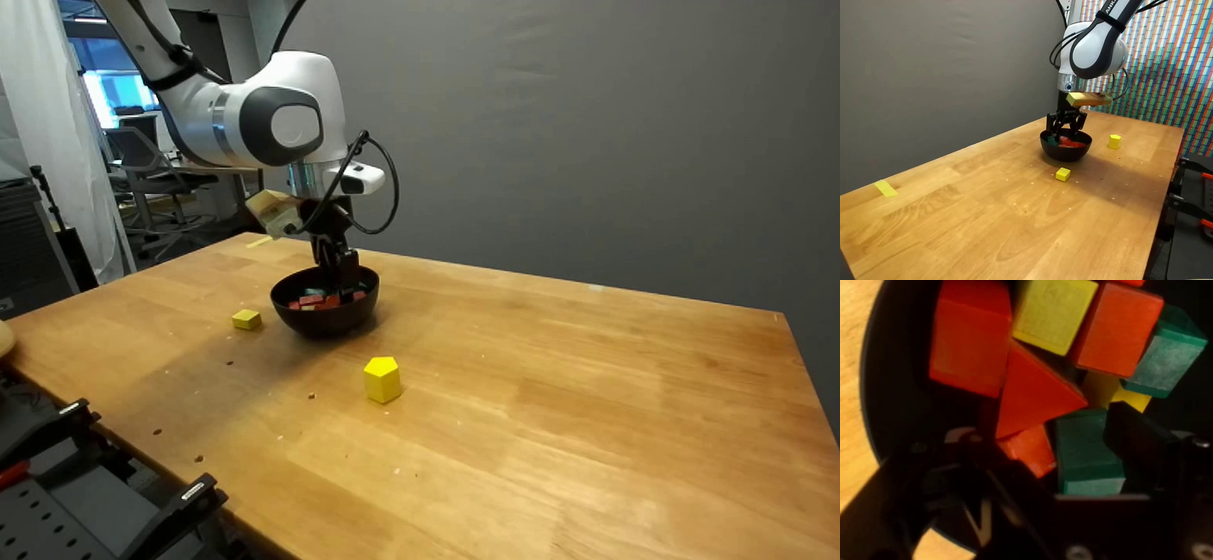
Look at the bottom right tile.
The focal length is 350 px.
the orange-red block at (1120, 329) measured width = 2.8 centimetres
viewer distance to the orange-red block at (1120, 329) = 14.3 centimetres
sensor-to-larger red block at (972, 342) distance = 14.1 centimetres
